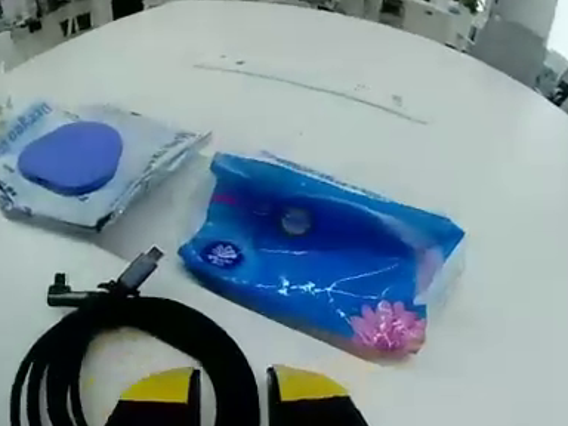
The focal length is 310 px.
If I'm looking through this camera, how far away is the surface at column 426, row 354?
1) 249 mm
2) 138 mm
2
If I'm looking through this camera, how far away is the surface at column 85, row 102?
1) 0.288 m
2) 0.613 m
1
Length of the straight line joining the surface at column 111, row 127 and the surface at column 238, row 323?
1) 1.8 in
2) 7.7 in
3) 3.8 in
2
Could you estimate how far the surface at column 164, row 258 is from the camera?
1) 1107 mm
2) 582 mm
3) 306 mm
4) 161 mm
4
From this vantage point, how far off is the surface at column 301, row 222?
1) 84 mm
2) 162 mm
2
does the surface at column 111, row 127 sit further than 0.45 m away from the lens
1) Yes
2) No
2
